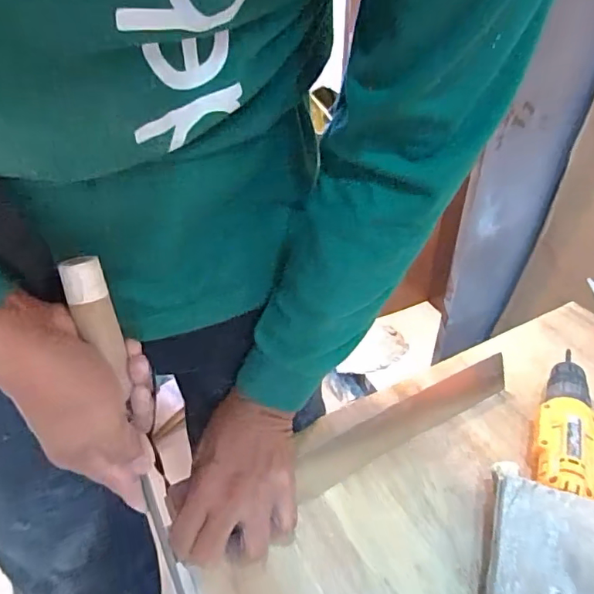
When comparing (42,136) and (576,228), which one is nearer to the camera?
(42,136)

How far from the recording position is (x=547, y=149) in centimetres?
76.6

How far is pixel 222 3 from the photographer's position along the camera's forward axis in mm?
218

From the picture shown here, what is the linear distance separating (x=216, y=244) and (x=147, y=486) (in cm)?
19.6

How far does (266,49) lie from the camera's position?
28.0 cm

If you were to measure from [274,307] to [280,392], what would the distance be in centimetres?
7.0

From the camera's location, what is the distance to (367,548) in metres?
0.44

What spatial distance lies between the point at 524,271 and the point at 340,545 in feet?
2.03

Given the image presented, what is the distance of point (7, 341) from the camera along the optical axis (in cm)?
30.3

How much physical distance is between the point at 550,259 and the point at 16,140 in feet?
2.64

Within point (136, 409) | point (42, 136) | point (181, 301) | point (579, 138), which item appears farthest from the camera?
point (579, 138)

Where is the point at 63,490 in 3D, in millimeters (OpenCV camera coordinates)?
(-227, 189, 505)

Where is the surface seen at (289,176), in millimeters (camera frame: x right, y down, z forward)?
(-4, -96, 390)

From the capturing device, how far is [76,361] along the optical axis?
31.9 centimetres

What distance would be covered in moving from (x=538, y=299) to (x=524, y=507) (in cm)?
51.2

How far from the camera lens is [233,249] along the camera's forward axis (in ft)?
1.32

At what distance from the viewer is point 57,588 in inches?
22.01

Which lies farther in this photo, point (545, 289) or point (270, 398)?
point (545, 289)

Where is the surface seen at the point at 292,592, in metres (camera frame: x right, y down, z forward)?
(-0.002, 0.240, 0.408)

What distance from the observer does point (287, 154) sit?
15.01 inches

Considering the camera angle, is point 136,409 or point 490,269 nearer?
point 136,409

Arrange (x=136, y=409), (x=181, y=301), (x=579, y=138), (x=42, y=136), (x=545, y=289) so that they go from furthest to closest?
(x=545, y=289) → (x=579, y=138) → (x=181, y=301) → (x=136, y=409) → (x=42, y=136)

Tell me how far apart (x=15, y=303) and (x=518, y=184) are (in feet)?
2.50
